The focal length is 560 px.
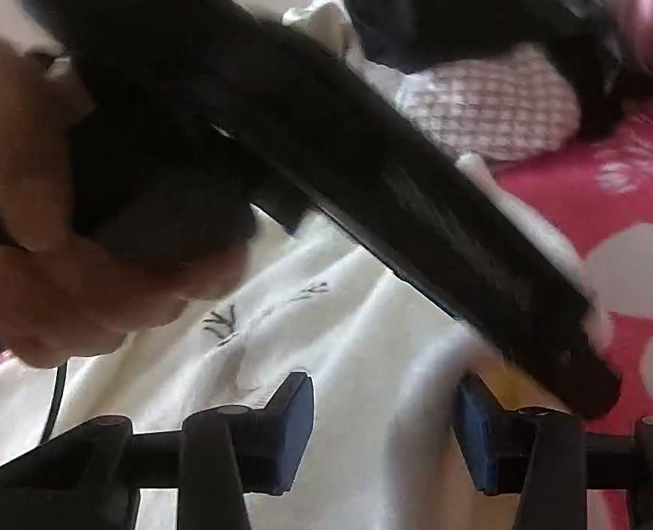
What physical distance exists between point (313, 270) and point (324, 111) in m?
0.323

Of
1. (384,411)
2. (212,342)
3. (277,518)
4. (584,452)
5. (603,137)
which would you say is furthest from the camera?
(603,137)

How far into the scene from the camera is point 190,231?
0.375 feet

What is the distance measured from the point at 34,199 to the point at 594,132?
438 mm

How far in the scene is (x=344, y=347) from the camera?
10.65 inches

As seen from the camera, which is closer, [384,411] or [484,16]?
[384,411]

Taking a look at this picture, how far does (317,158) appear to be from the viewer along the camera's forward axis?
8.4 centimetres

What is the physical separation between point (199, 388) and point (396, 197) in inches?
10.33

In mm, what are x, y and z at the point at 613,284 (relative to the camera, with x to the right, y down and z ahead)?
(149, 11, 270)

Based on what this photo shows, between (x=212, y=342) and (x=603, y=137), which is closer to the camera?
(x=212, y=342)

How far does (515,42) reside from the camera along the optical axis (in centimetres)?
41.3

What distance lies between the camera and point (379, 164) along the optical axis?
8.3 centimetres

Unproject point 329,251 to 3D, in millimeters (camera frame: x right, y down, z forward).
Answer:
(2, -10, 419)

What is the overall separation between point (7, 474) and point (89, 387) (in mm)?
305

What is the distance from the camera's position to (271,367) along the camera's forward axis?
1.013 feet

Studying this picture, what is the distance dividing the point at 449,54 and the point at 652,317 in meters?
0.275

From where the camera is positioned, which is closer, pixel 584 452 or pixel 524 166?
pixel 584 452

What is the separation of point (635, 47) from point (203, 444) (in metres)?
0.495

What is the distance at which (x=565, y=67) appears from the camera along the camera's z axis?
40.4cm

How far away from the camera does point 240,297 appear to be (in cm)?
41.0

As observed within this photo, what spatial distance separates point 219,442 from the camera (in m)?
0.084

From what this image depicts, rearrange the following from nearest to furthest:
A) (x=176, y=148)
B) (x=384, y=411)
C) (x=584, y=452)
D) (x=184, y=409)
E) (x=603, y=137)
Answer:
(x=584, y=452) → (x=176, y=148) → (x=384, y=411) → (x=184, y=409) → (x=603, y=137)

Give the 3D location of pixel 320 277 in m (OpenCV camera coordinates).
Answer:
(-0.004, 0.008, 0.381)
